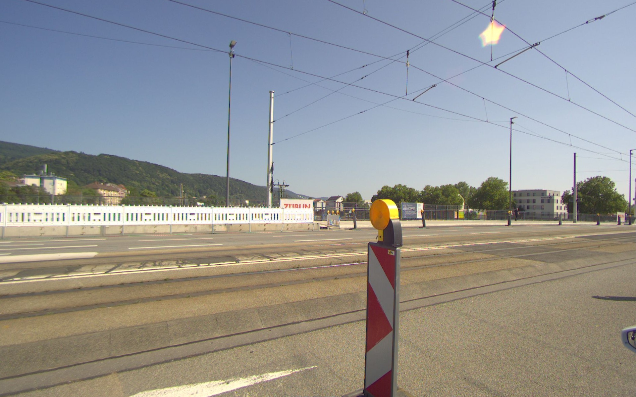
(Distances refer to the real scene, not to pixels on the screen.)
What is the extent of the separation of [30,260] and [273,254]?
5.00 metres

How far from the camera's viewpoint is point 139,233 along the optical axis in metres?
15.8

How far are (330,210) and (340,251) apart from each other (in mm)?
15957

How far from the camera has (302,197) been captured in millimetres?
30438

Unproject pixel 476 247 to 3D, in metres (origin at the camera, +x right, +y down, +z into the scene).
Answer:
(4.80, 1.37, 10.02)

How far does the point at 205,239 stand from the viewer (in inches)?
518

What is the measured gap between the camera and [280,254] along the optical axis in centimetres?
796

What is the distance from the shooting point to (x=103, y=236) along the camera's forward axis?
1417 centimetres

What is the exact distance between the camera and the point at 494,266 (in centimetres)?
695

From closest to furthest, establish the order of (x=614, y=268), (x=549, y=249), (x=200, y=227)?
1. (x=614, y=268)
2. (x=549, y=249)
3. (x=200, y=227)

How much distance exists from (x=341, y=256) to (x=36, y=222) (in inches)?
581

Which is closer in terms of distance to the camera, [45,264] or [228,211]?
[45,264]

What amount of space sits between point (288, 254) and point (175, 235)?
8.80 metres

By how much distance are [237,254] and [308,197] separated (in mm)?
22963

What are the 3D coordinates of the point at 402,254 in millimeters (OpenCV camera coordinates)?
(2072, 1294, 8186)

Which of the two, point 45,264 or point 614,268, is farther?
point 614,268

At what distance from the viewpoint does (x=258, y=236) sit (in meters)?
14.6

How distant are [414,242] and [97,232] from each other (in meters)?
14.6

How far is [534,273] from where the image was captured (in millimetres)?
6925

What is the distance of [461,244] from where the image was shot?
33.6 ft

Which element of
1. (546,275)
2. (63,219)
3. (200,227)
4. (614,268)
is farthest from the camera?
(200,227)

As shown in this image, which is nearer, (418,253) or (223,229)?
(418,253)

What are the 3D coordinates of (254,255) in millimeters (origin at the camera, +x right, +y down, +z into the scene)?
(-1582, 1258, 7870)
